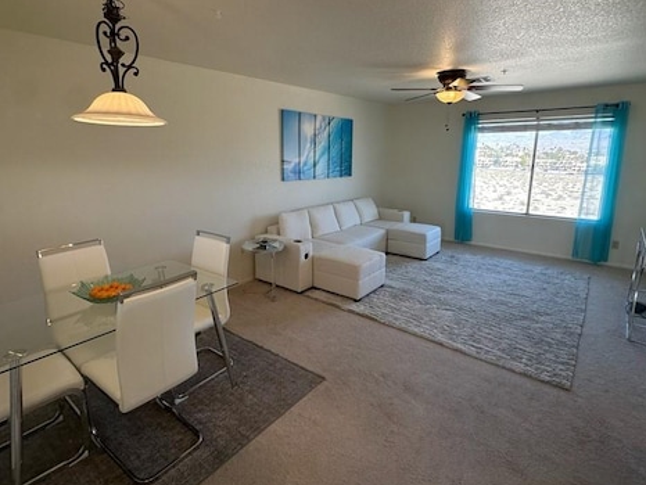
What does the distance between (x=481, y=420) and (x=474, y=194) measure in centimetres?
442

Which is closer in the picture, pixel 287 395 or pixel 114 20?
pixel 114 20

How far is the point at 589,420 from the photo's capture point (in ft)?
7.47

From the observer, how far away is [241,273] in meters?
4.21

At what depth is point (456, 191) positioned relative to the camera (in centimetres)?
598

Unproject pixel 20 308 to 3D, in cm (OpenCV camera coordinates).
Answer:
(-179, 38, 194)

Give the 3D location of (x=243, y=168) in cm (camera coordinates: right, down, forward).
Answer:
(-95, -88, 392)

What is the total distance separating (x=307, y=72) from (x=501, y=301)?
3.20 metres

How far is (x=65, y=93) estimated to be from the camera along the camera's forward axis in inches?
95.3

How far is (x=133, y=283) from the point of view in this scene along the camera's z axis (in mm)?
2161

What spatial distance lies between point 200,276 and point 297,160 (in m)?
2.60

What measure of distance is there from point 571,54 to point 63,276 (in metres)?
4.39

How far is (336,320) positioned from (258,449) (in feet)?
5.03

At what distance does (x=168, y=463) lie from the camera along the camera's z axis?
72.5 inches

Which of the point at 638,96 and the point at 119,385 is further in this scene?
the point at 638,96

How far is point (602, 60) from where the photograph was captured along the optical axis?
3.27 metres

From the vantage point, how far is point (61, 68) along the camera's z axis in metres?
2.37

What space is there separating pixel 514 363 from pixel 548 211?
3.55 m

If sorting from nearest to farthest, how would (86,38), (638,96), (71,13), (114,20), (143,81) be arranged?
(114,20)
(71,13)
(86,38)
(143,81)
(638,96)

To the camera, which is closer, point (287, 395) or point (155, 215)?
point (287, 395)

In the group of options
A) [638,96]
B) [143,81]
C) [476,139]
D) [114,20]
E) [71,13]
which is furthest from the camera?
[476,139]

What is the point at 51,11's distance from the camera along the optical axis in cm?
186

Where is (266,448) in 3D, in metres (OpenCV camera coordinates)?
(-0.32, 1.11, 1.96)
